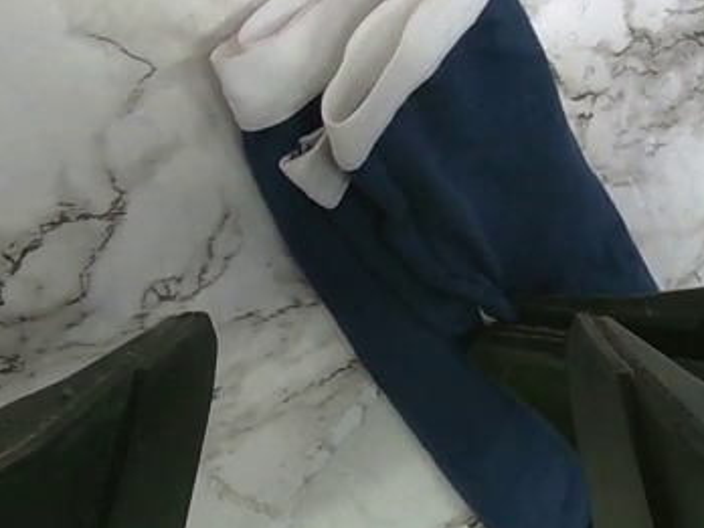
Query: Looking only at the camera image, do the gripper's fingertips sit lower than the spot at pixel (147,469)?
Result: No.
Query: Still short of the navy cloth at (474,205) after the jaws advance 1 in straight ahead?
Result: Yes.
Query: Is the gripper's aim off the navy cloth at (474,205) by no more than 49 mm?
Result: Yes.
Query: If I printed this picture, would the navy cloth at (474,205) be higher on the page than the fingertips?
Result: Yes.
